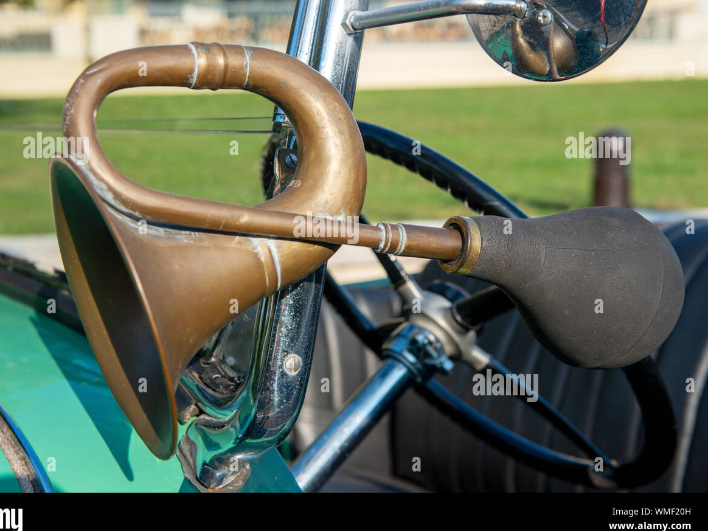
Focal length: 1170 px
1. Jaw opening for the black rubber bulb? Round it.
about 0.09 metres
2. Length of the black rubber bulb (longest side)? Round it.
about 0.14 metres
3. Estimate the physical length of the horn mouth from the picture. Round it.
about 0.17 metres
4. Any idea how far the chrome trim piece near (433, 11) is from the black rubber bulb near (581, 280)? Round it.
about 0.17 metres
5. Compute the depth of the black rubber bulb in camera coordinates. Round it.
about 0.65 metres
6. How far into the scene is the chrome trim piece near (433, 11), counting from the camera? Round it.
about 0.65 metres
